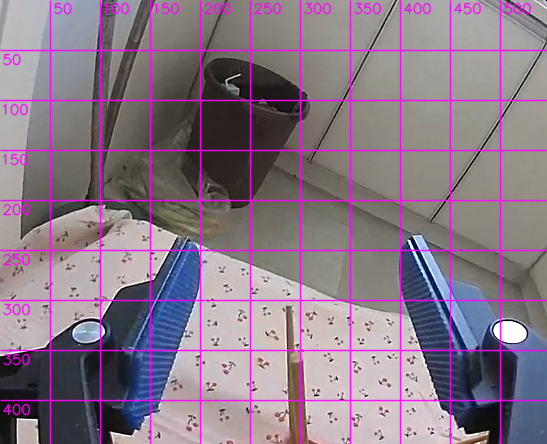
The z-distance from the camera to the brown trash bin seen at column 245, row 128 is 93 centimetres.
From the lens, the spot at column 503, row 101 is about 102 centimetres away.
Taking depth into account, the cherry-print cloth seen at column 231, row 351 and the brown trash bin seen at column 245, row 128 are 57 centimetres apart.
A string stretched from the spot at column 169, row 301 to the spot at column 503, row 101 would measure 116 centimetres.
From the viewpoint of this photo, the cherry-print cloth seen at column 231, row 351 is 47 centimetres away.
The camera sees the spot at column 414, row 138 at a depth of 114 centimetres.
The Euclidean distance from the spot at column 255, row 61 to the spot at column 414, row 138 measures 48 centimetres.
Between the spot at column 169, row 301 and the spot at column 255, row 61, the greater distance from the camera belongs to the spot at column 255, row 61.
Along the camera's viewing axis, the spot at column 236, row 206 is 110 centimetres out.
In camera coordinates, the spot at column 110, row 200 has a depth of 92 centimetres.
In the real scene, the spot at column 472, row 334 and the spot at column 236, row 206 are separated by 103 centimetres, point to point.
